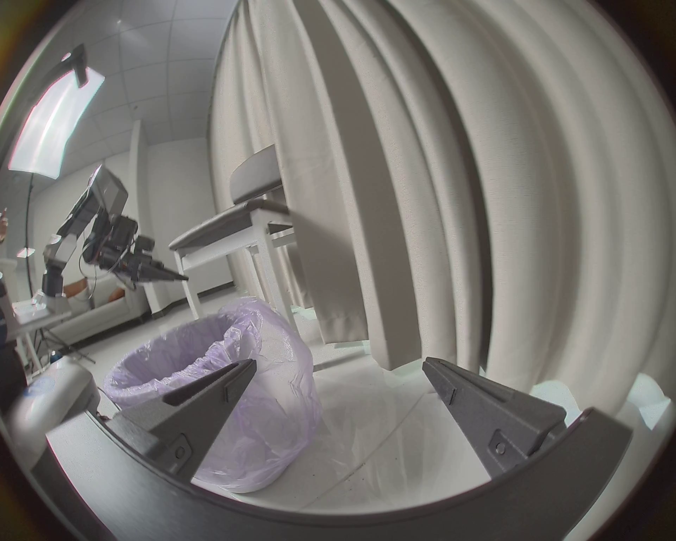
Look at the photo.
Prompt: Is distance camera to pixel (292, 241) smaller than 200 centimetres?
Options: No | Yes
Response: Yes

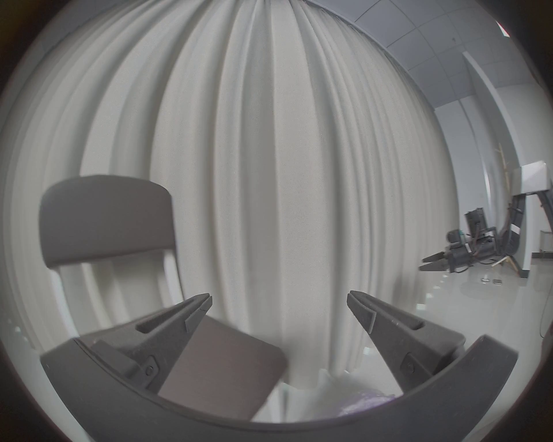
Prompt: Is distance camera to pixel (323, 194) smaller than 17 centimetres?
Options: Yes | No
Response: No

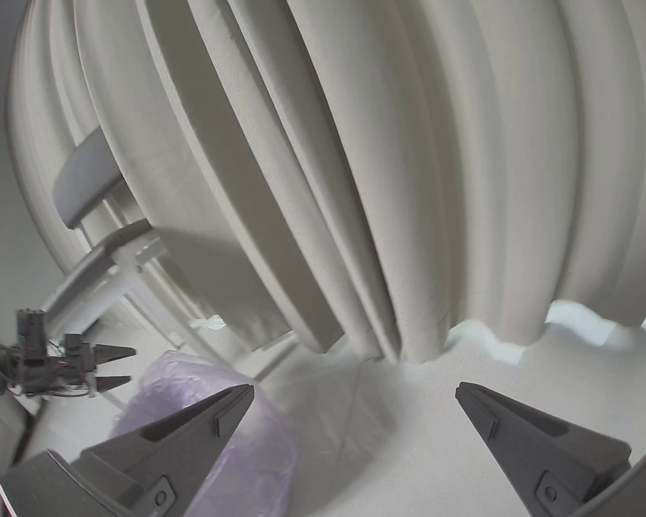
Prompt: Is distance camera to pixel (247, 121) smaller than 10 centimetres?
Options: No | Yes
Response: No

